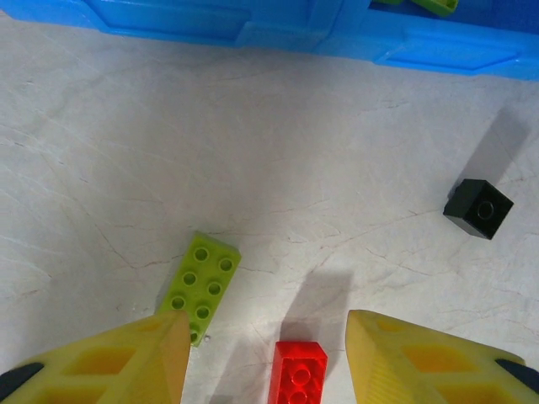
Moving the bins @ (295, 34) over to the lime-green lego @ (200, 286) requires a horizontal shift in the frame to the left.
direction to move the black lego @ (478, 207) to reach the lime-green lego @ (200, 286), left or right: left
In this photo, the way the red lego @ (299, 374) must go, left or right, to reach the black lego @ (478, 207) is right.
